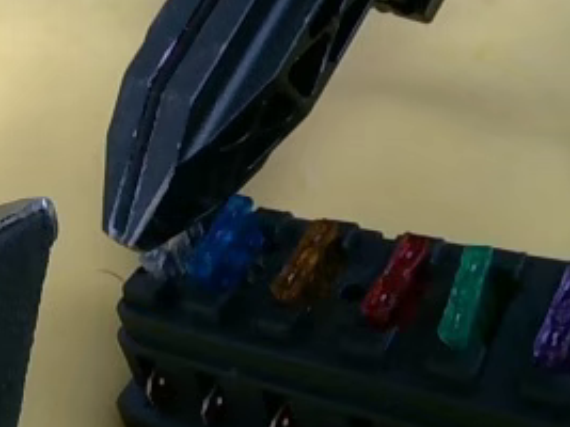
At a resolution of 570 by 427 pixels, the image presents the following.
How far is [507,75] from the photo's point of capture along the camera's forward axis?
227 millimetres

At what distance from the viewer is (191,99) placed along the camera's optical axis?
0.495 ft

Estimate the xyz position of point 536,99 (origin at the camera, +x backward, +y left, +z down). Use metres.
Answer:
(-0.221, -0.066, -0.030)

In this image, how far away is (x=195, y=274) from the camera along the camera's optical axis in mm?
152

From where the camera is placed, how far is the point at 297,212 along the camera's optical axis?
0.638 ft

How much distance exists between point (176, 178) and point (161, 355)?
0.108ft

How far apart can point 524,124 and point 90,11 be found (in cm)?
13.7

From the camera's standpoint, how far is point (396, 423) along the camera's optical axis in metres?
0.141

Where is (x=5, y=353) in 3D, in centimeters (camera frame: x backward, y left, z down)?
(-8.7, 2.9, 1.4)

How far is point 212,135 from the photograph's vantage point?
0.498 ft

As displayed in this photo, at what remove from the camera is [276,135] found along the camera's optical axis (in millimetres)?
161

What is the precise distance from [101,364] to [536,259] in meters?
0.090

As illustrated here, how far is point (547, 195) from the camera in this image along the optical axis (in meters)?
0.197

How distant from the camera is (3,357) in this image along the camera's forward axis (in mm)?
86

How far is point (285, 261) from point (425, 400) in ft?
0.118

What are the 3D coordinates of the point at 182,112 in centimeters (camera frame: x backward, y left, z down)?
(-15.1, 1.8, -1.8)

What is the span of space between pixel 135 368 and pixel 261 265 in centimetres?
3.2
